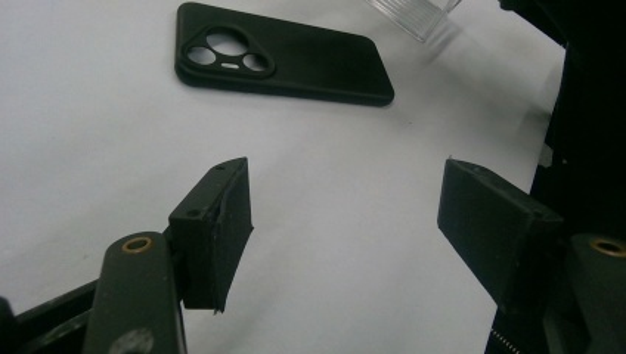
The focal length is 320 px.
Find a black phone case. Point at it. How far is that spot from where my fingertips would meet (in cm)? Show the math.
Where the fingertips would meet: at (341, 182), depth ≈ 11.2 cm
Black phone case: at (322, 62), depth ≈ 25.0 cm
Forward = object depth − fingertip depth = 25.0 − 11.2 = 13.8 cm
Right of the fingertips ≈ -0.3 cm
Down from the fingertips ≈ -9.1 cm
Distance = √(forward² + right² + down²) = √(13.8² + (-0.3)² + (-9.1)²) = 16.5 cm
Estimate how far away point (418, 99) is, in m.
0.282
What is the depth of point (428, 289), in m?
0.191
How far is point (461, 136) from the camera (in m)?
0.277
